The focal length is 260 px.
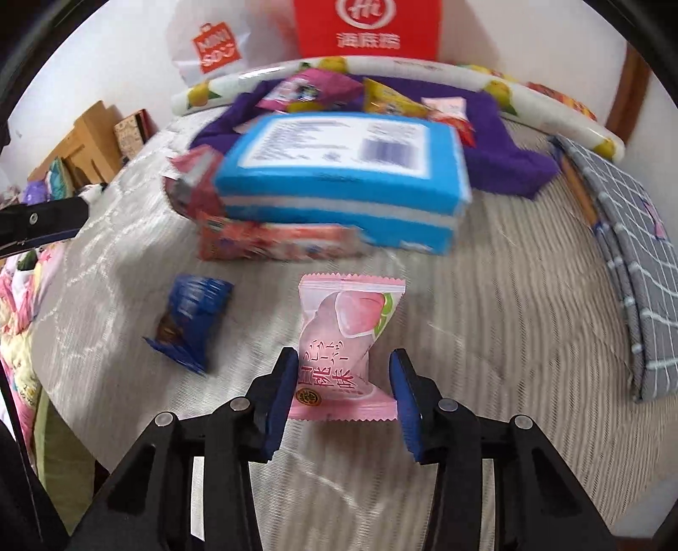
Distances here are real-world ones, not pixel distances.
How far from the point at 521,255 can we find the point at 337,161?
0.497ft

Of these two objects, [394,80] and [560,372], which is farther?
[394,80]

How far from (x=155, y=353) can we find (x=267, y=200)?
0.437 feet

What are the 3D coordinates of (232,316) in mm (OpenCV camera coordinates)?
(-72, 18, 157)

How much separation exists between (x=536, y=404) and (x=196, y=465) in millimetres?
209

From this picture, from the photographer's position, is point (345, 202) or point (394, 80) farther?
point (394, 80)

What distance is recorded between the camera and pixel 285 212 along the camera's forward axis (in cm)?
16.2

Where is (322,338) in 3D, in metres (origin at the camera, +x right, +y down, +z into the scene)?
(-0.009, 0.021, 0.112)

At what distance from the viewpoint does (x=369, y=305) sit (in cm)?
11.3

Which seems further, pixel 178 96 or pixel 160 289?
pixel 178 96

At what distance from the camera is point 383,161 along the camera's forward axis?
0.436 feet

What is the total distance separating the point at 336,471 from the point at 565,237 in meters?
0.263

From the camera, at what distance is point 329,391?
0.343 ft

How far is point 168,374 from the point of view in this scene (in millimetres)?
139

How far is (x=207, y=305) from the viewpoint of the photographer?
5.77 inches

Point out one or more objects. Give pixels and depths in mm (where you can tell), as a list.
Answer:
- blue box [339, 178]: 132 mm
- red packet [271, 243]: 158 mm
- red bag [368, 30]

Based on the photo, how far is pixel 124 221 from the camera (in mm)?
223

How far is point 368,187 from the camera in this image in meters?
0.133
